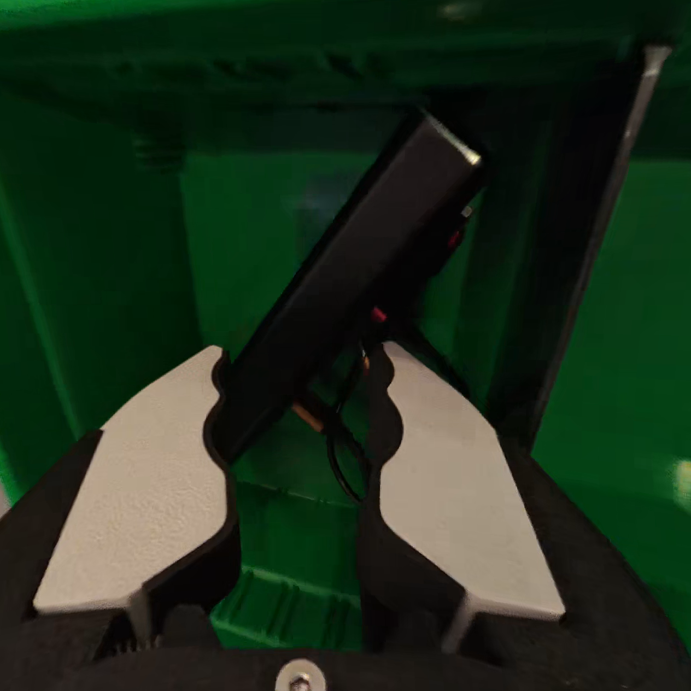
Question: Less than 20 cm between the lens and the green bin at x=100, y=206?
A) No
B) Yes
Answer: B)

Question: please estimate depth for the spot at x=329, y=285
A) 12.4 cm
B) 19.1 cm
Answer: A)

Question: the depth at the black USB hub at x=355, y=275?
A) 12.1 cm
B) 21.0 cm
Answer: A)

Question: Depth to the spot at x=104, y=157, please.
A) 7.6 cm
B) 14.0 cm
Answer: B)

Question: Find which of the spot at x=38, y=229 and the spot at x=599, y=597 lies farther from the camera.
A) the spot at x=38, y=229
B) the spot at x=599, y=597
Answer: A)

